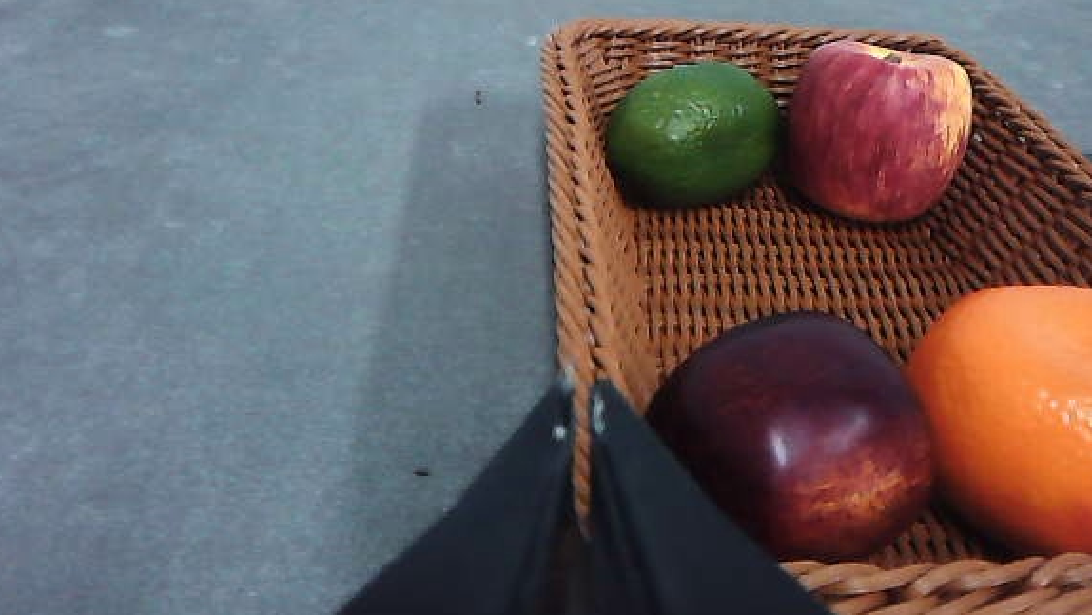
### Before the grasp: does the green fruit fit within a 0.04 m grip aperture?
no

### Before the grasp: does the red-yellow apple at (879, 117) fit within a 0.1 m grip aperture?
yes

### If I drew a straight line from the red-yellow apple at (879, 117) to the green fruit at (693, 134), how long would it be, in metres? Leave out the unit.
0.070

